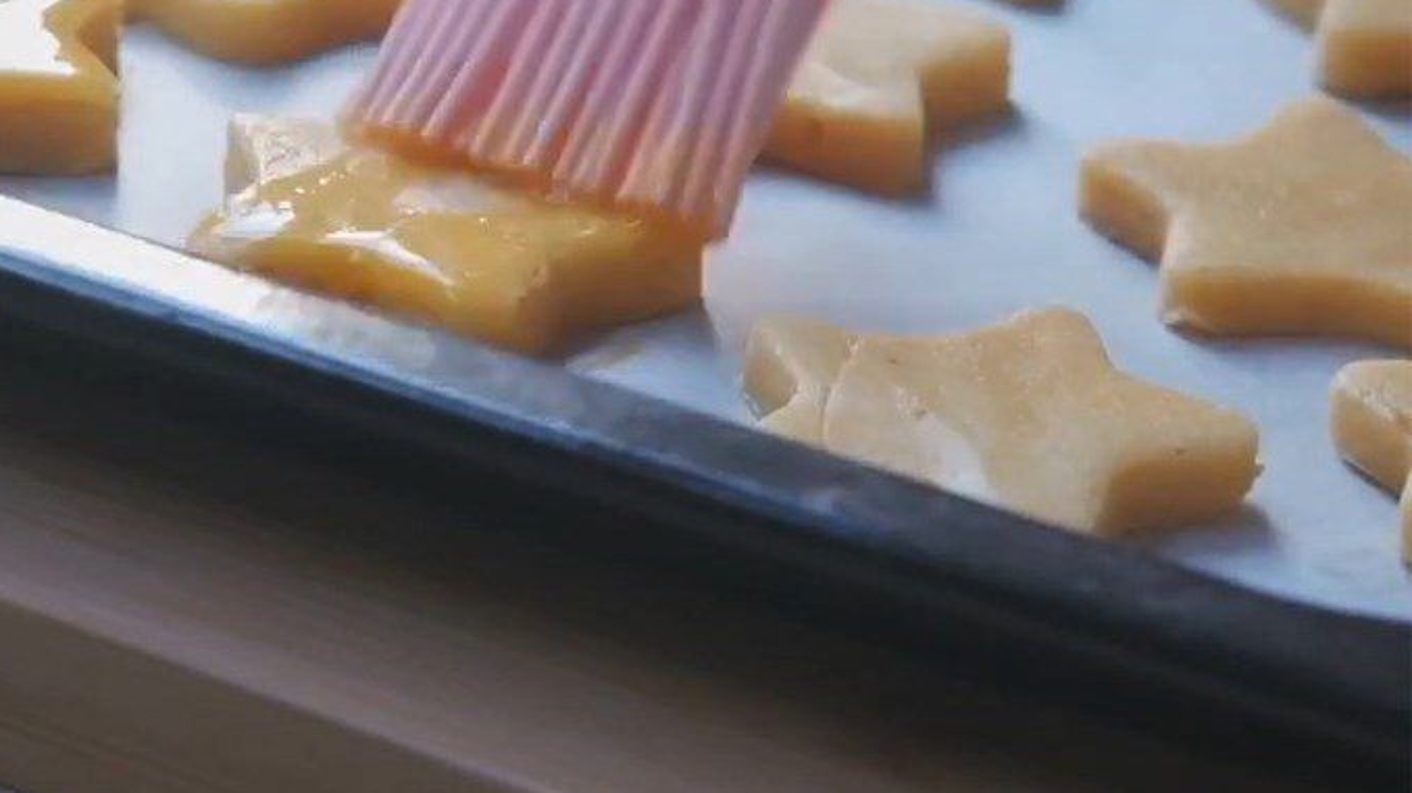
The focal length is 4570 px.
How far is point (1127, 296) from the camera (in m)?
0.395
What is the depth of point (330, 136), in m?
0.388
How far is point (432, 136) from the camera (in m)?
0.381
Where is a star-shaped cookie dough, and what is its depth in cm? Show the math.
Position in the image: (1009, 421)
Endpoints: (746, 363), (1254, 471)
Apparent size = sqrt((1254 - 746)^2 + (471 - 363)^2) = 519 px
Real size ≈ 4.1 cm
Distance from the camera = focal length * real size / apparent size = 4570 * 4.1 / 519 = 36.1 cm
